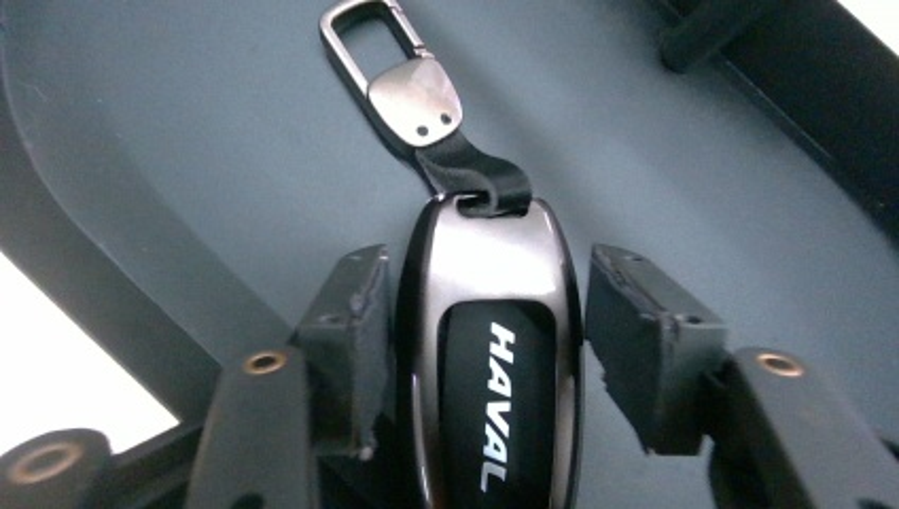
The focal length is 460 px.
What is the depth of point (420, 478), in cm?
8.1
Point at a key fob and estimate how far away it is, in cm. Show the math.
Location: (488, 310)
Edge pixels: (397, 353), (579, 353)
Size in the image = 579 − 397 = 182 px
Real size ≈ 3.4 cm
Distance = focal length × real size ÷ size in the image = 460 × 3.4 ÷ 182 = 8.6 cm
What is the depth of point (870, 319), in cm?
12.7
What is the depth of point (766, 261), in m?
0.126
